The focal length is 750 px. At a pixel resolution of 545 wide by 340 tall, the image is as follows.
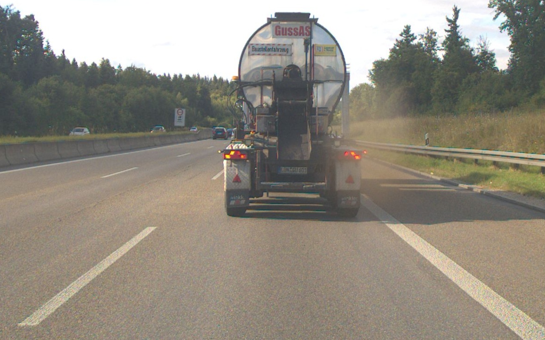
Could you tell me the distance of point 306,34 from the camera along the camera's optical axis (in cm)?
1362

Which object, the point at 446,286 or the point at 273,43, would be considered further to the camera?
the point at 273,43

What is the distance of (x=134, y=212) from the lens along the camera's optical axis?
13.9 metres

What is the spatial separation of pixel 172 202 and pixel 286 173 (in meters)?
3.61

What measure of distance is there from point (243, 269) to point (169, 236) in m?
2.88

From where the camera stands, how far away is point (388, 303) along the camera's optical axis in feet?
22.7

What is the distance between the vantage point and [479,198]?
682 inches

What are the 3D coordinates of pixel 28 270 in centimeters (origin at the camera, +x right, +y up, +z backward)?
(-268, -105, -838)

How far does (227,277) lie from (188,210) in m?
6.52

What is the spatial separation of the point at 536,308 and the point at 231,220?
277 inches

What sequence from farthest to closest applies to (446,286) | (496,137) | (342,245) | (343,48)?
(496,137) > (343,48) > (342,245) > (446,286)

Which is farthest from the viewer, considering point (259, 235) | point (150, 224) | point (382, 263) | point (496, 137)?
point (496, 137)

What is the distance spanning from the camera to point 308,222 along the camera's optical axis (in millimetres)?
12713

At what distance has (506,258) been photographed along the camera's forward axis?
921 centimetres

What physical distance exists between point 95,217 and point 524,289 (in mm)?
7981

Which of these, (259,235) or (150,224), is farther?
(150,224)

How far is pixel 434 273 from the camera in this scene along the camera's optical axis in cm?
821

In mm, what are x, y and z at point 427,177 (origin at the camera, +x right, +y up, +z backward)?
(5188, -250, -25051)

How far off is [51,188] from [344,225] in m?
9.39

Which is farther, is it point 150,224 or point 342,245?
point 150,224

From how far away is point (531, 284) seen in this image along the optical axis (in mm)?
7660

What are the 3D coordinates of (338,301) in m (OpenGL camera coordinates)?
(0.59, -1.11, -6.73)

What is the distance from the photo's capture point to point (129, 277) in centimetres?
789
